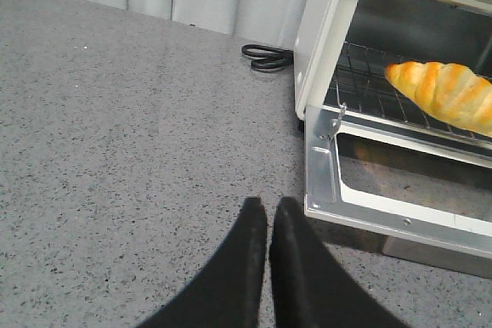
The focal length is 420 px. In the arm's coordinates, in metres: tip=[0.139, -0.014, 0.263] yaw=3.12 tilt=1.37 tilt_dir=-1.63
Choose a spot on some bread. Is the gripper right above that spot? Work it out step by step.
Bread: pixel (448, 92)
Where the gripper would land: below the picture
Error right in the picture ≈ 0.194 m
Error up in the picture ≈ 0.273 m
Picture right, in the arm's axes = (cos(yaw), sin(yaw)) = (cos(3.12), sin(3.12)) = (-1.000, 0.022)
Picture up, in the arm's axes = (-sin(yaw), cos(yaw)) = (-0.022, -1.000)
Move = error right × picture right + error up × picture up = 0.194 × (-1.000, 0.022) + 0.273 × (-0.022, -1.000) = (-0.200, -0.269) m
New position = tip + move = (0.139, -0.014) + (-0.200, -0.269) = (-0.061, -0.283) m
Distance to move = √((-0.200)² + (-0.269)²) = 0.335 m
Lined up (within 0.02 m)? 0.335 ≥ 0.02, so no
